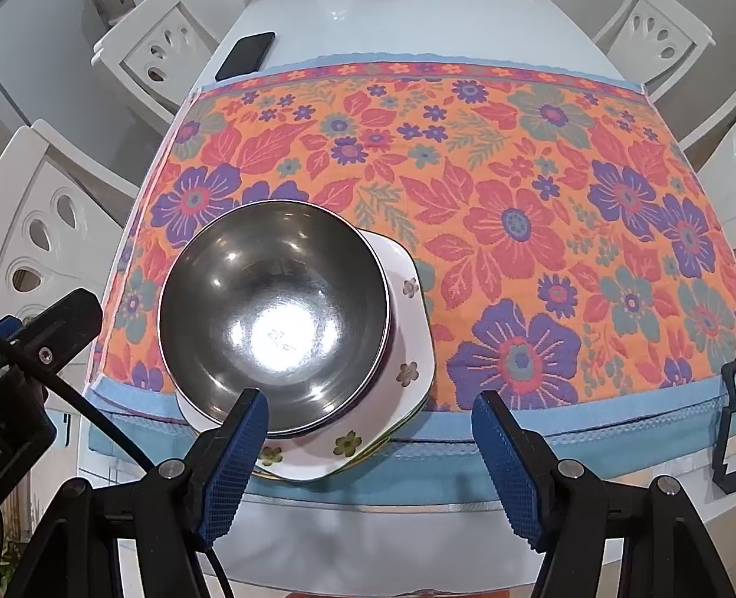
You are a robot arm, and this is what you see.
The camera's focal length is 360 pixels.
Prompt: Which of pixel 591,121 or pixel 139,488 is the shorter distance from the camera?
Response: Closer: pixel 139,488

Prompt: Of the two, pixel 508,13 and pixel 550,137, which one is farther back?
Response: It would be pixel 508,13.

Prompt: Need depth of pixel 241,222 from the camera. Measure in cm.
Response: Roughly 18.3 cm from the viewpoint.

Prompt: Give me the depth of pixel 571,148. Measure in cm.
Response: The camera is 35.9 cm from pixel 571,148.

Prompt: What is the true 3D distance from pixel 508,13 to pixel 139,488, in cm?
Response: Looks like 88.5 cm.

